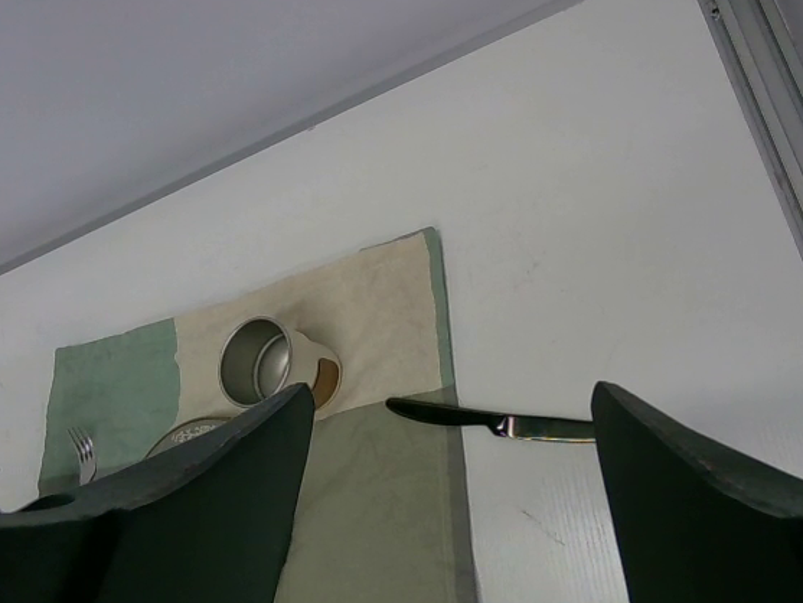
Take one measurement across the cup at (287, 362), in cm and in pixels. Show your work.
Real size ~ 10.4 cm
Opposite edges: (219, 360), (340, 365)
Size in the image = sqrt((340 - 219)**2 + (365 - 360)**2) = 121 px
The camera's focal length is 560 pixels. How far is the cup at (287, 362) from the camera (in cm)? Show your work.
Depth = focal length * real size / size in the image = 560 * 10.4 / 121 = 48.1 cm
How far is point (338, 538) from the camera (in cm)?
47.8
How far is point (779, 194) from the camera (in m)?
0.417
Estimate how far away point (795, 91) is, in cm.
45.1
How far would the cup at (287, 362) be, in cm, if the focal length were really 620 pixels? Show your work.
Depth = focal length * real size / size in the image = 620 * 10.4 / 121 = 53.3 cm
